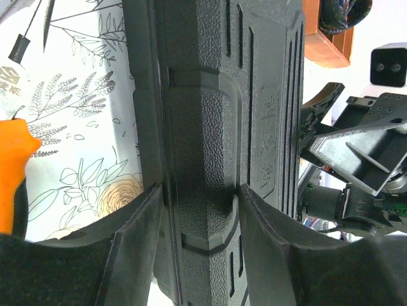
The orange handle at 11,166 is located 91 mm from the end effector's fingertips.
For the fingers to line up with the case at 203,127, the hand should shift 3 mm right.
